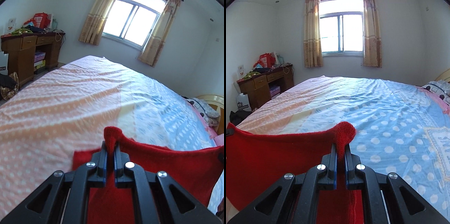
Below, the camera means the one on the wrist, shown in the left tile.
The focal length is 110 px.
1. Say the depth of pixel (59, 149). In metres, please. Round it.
0.19 metres
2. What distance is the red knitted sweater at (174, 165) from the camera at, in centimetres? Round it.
13 centimetres
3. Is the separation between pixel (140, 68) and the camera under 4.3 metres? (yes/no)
yes
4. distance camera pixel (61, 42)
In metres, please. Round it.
1.57 metres
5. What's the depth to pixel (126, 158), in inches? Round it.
3 inches
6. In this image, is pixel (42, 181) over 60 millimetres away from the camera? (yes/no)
yes
